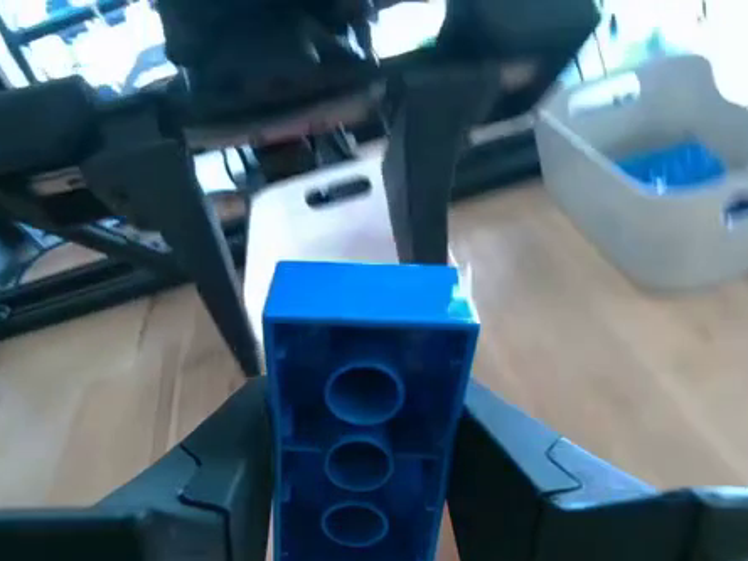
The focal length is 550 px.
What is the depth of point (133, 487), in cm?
6.3
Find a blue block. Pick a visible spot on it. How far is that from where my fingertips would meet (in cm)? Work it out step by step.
Where the fingertips would meet: at (351, 396), depth ≈ 10.9 cm
Blue block: at (368, 325), depth ≈ 7.9 cm
Ahead = object depth - fingertip depth = 7.9 - 10.9 = -3.0 cm
Right of the fingertips ≈ 0.0 cm
Down from the fingertips ≈ -1.5 cm
Distance = √(ahead² + right² + down²) = √((-3.0)² + 0.0² + (-1.5)²) = 3.4 cm
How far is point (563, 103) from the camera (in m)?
0.454
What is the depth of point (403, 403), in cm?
9.0
